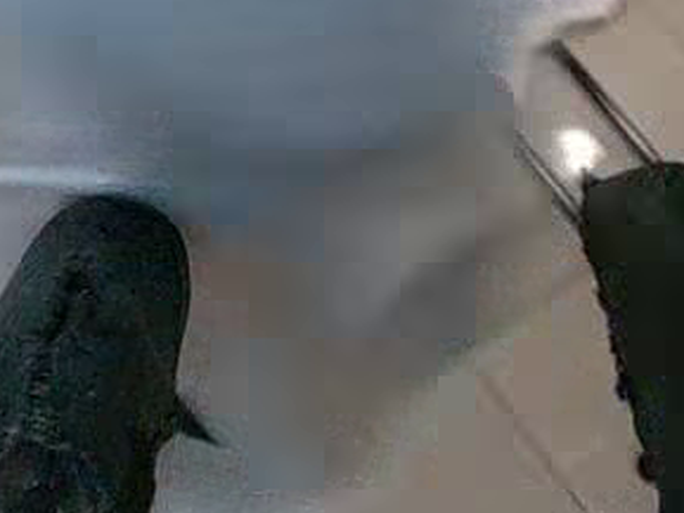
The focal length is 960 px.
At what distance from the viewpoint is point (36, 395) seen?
6.6 cm

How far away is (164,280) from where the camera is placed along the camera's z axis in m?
0.09

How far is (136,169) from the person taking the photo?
0.324ft

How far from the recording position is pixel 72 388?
0.07 m

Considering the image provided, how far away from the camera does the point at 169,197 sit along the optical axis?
0.332 feet

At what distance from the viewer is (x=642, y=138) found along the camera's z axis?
0.95 metres

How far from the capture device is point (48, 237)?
85 millimetres
